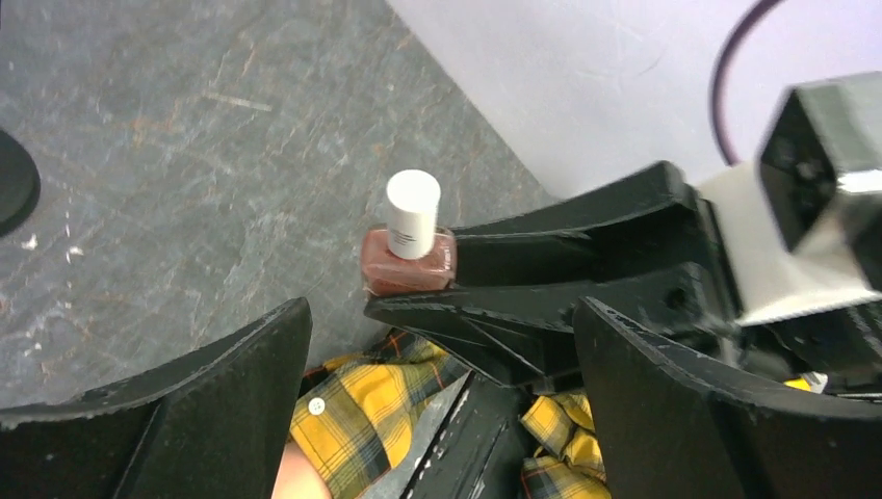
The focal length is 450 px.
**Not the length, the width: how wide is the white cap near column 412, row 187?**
15 millimeters.

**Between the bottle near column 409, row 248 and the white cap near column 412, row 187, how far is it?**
25 millimeters.

